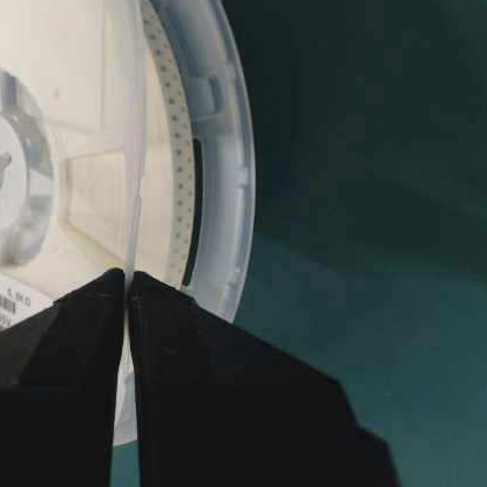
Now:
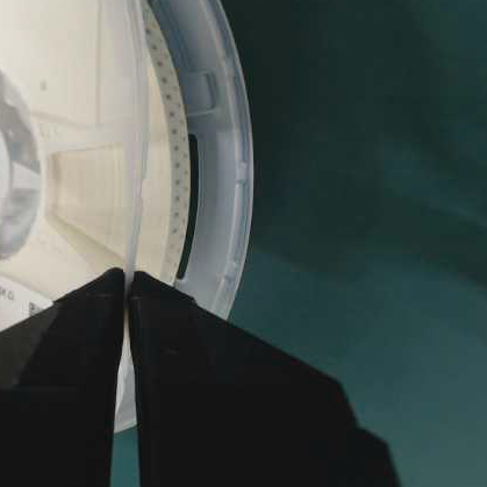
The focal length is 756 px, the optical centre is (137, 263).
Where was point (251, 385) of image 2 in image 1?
on the gripper
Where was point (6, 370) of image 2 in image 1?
on the gripper
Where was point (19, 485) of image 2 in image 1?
on the gripper
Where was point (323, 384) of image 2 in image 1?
on the gripper
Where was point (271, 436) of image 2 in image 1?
on the gripper
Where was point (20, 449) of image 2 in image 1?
on the gripper
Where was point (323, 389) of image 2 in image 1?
on the gripper
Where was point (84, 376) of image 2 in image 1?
on the gripper
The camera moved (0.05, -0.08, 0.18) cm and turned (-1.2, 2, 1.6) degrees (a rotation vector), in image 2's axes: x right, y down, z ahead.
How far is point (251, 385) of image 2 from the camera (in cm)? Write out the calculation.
Same point in image 1: it moves with the camera, so can't triangulate
Depth by eye ≈ 8.7 cm
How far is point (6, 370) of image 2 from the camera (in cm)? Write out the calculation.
Same point in image 1: it moves with the camera, so can't triangulate
Depth by eye ≈ 9.4 cm
